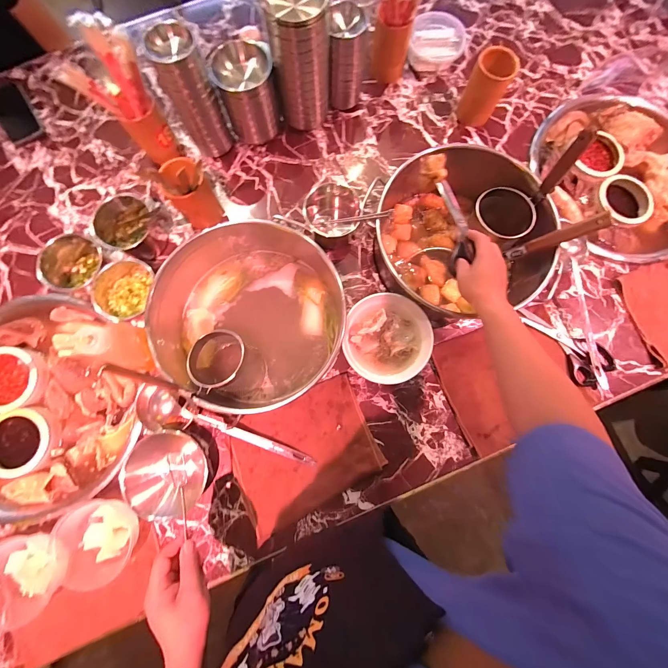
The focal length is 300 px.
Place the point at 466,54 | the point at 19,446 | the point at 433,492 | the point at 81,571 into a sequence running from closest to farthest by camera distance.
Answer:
the point at 81,571 → the point at 19,446 → the point at 466,54 → the point at 433,492

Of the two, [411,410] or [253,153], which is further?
[253,153]

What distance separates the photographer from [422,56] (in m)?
0.720

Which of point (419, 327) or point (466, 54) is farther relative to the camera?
point (466, 54)

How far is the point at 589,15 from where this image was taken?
0.779 m

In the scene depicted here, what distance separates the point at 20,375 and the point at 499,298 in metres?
0.932

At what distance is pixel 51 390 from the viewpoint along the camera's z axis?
62.1 centimetres

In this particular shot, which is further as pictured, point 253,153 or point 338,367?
point 253,153

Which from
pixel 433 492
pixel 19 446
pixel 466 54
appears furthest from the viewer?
pixel 433 492

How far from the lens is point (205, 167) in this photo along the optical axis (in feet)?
2.315

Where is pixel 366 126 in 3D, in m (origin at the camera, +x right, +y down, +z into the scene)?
(0.080, -0.507, 0.731)

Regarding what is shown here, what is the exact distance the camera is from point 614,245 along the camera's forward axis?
691 millimetres

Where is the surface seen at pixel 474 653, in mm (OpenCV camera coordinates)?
(91, 206, 193)

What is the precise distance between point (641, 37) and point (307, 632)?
4.612ft

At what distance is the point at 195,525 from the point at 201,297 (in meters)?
0.459

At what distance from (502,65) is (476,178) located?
21.6 cm

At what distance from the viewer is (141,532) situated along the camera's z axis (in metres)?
0.560

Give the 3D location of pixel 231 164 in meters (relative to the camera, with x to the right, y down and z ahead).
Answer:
(-0.245, -0.404, 0.712)

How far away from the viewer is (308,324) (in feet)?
2.177

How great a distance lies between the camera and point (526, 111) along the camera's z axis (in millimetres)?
740

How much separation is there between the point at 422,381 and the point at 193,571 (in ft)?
1.615

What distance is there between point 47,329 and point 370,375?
696 millimetres

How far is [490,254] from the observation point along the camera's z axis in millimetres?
495
